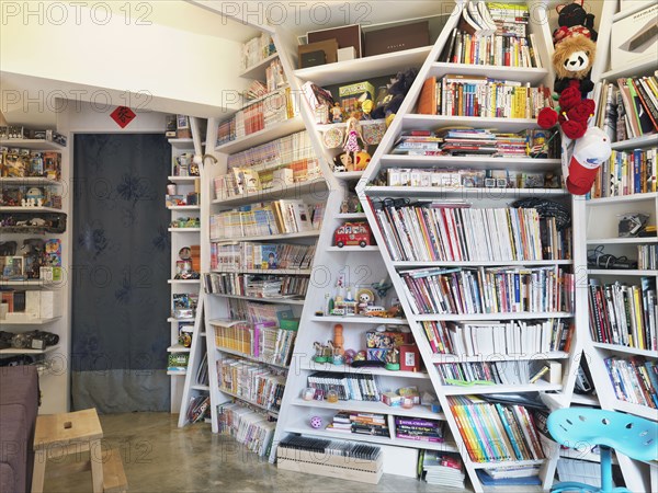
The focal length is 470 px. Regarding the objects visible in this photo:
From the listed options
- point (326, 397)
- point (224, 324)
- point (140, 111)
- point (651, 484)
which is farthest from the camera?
point (140, 111)

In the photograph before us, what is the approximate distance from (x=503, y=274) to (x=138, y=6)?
9.14 ft

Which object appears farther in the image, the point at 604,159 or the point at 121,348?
the point at 121,348

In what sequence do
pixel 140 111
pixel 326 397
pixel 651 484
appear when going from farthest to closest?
pixel 140 111 > pixel 326 397 > pixel 651 484

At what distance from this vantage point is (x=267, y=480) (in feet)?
8.78

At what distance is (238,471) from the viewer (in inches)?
110

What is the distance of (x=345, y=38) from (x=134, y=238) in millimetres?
2435

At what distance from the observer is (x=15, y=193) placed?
12.5ft

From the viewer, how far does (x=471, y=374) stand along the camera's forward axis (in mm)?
2607

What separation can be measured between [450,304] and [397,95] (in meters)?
1.20

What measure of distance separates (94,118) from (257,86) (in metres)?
1.66

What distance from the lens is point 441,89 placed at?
8.64 feet

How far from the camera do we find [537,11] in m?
2.58

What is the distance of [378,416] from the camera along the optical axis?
2779 millimetres

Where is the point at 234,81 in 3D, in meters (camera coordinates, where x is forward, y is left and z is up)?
(3.44, 0.69, 1.20)

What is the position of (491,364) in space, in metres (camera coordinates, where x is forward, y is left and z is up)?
(2.61, -0.90, -0.65)

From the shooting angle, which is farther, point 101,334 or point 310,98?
point 101,334

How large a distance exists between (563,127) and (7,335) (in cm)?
421

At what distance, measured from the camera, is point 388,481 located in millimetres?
2623

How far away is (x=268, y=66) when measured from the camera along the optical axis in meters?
3.32

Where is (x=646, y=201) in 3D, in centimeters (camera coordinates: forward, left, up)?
(241, -161, 23)

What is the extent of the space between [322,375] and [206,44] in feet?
7.88

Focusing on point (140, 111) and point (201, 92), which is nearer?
point (201, 92)
